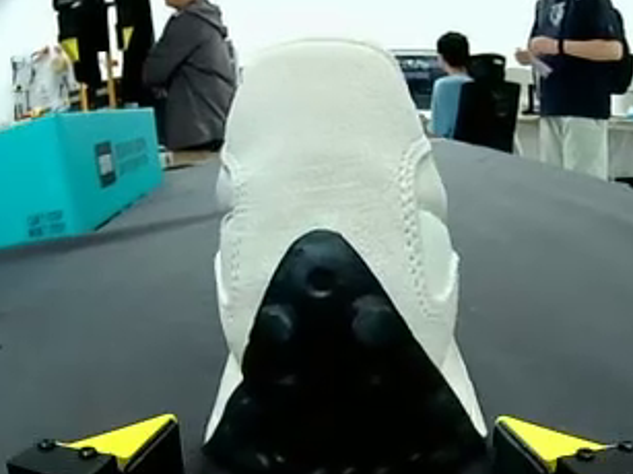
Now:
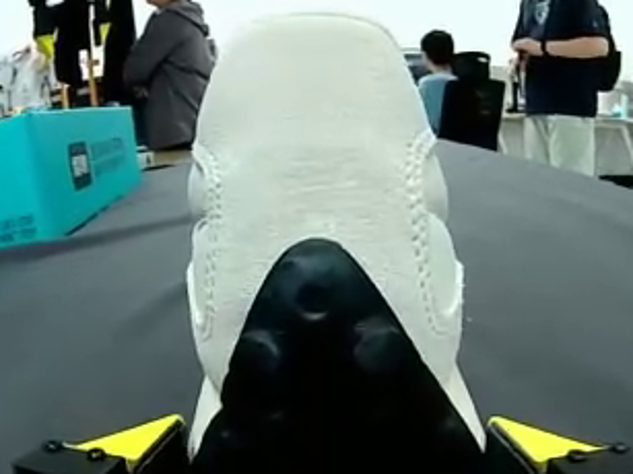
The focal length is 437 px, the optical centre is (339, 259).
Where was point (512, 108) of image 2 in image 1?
[527, 109]
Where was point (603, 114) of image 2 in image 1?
[617, 116]
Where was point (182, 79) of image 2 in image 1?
[201, 80]
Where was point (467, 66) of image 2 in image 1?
[482, 68]
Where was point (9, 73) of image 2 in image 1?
[27, 73]
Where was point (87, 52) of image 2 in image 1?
[106, 53]
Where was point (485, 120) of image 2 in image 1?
[501, 122]
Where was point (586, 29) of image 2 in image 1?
[601, 32]
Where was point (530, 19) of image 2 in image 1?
[546, 20]
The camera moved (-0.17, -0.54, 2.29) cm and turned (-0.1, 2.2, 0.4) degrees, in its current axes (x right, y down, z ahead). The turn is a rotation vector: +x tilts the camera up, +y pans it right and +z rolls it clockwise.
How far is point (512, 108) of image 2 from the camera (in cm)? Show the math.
Same point in image 1: (527, 109)
Lens distortion: too large to triangulate
Estimated depth ≈ 297.6 cm
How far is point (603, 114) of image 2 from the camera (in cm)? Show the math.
Same point in image 1: (617, 116)
Lens distortion: too large to triangulate
Estimated depth ≈ 330.9 cm
